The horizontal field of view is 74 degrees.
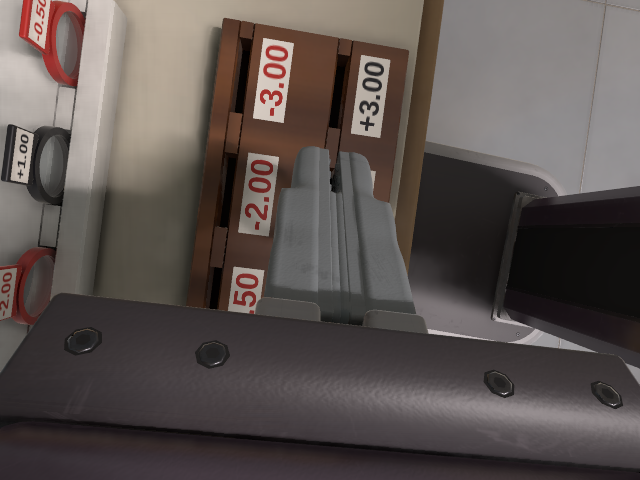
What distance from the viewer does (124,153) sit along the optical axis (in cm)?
23.7

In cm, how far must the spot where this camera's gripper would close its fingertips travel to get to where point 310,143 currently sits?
7.9

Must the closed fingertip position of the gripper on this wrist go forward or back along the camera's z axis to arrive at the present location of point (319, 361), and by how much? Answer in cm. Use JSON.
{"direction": "back", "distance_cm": 8.9}

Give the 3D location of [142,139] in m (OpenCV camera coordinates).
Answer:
(-0.099, -0.056, 0.237)

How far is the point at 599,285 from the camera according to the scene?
608 millimetres

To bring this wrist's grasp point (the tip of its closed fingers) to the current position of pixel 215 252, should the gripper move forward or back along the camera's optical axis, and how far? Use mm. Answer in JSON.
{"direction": "forward", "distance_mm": 69}

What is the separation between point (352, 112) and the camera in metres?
0.226

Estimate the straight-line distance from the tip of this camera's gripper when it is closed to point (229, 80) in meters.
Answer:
0.105

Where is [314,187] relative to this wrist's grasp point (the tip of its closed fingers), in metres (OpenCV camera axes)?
(-0.004, 0.005, -0.032)

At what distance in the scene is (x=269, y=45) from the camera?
222 mm

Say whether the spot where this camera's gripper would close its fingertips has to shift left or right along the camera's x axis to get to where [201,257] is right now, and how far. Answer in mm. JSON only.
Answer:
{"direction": "left", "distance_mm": 64}

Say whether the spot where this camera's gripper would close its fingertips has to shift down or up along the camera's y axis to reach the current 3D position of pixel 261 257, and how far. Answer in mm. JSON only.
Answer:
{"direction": "down", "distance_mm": 29}

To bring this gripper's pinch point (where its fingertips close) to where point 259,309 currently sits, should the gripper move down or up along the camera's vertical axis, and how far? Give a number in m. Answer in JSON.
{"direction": "down", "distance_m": 0.033}

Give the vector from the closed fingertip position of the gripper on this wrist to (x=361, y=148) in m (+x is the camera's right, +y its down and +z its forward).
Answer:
(0.020, -0.029, 0.075)

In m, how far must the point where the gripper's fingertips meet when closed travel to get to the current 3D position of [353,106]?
0.092

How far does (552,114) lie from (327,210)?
1230mm

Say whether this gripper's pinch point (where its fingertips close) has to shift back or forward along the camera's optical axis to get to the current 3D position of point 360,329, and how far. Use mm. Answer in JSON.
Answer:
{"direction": "back", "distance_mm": 83}

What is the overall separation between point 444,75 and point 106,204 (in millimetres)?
1050

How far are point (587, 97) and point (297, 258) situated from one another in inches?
52.08

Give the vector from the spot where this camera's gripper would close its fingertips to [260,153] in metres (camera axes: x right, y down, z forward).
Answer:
(-0.034, -0.025, 0.070)
